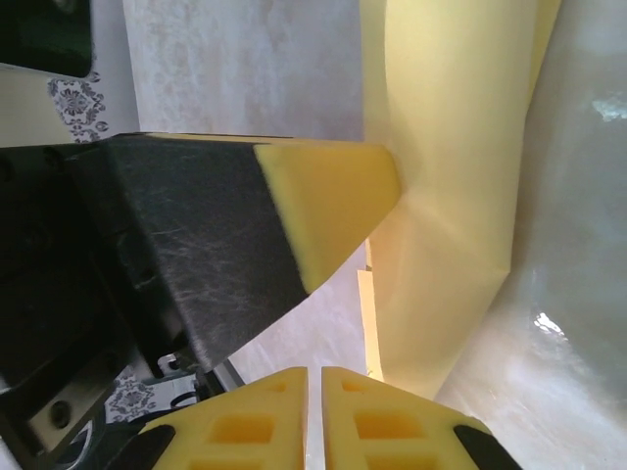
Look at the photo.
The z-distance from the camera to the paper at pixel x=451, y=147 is 8.9 centimeters.
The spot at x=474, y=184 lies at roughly 9.0 centimeters from the camera.
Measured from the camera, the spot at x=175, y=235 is 7.4 centimeters away.
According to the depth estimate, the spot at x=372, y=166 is 9.3 centimeters from the camera.
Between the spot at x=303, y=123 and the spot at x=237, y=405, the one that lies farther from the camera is the spot at x=303, y=123.
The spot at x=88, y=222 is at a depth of 8.4 centimeters.
